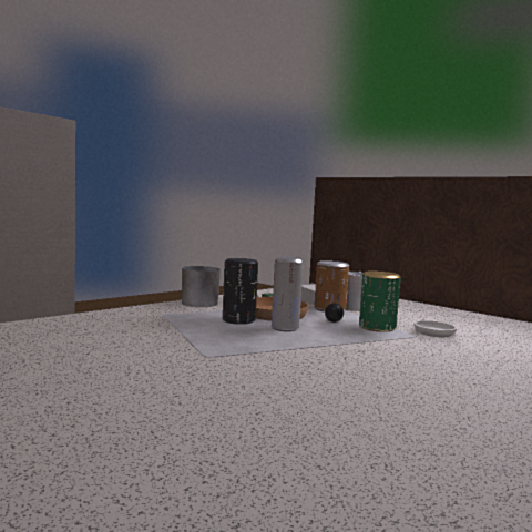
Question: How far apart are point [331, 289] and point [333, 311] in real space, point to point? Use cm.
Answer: 10.9 cm

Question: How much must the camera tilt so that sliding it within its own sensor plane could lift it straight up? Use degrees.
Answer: 7°

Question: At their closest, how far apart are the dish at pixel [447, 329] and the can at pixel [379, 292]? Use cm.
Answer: 3.5 cm

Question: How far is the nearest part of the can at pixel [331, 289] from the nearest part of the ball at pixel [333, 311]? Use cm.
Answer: 6.7 cm

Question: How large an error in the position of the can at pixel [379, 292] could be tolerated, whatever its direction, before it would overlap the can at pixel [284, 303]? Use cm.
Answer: 12.7 cm

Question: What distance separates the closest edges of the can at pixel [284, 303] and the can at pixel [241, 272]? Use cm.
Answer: 4.2 cm

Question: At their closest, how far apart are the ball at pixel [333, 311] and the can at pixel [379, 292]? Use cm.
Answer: 3.3 cm

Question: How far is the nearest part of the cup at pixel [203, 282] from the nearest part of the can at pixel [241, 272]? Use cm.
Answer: 10.6 cm

